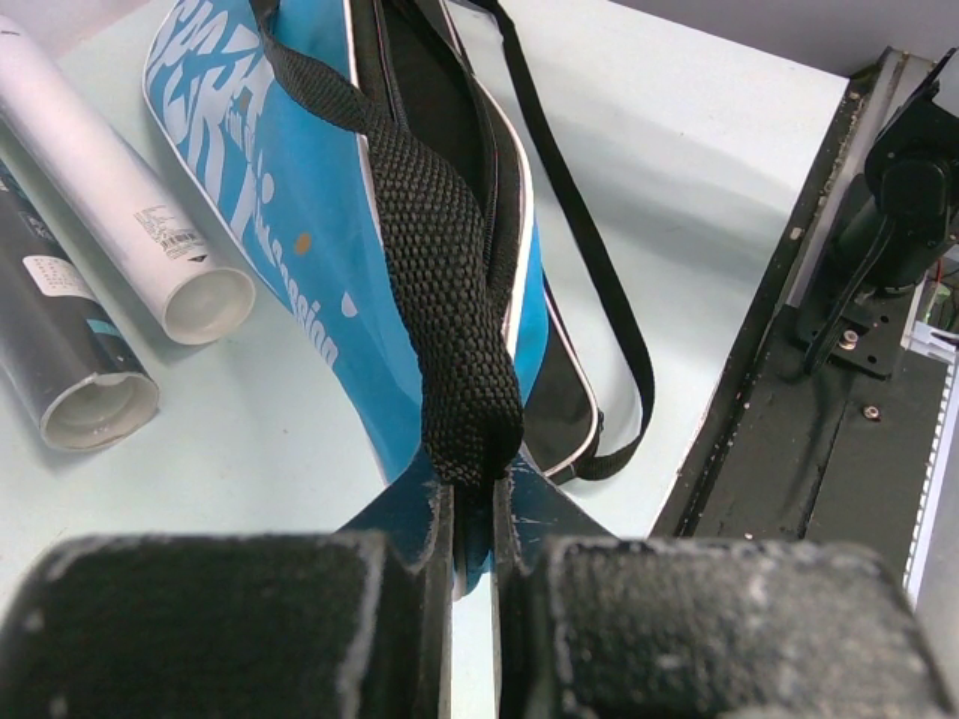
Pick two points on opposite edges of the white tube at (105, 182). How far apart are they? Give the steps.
Actual size ≈ 6.2 cm
Endpoints: (74, 210), (137, 154)
Size in pixels = sqrt((137 - 74)^2 + (210 - 154)^2) = 84 px
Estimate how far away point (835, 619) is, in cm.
3.2
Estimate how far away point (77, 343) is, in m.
0.348
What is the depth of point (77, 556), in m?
0.035
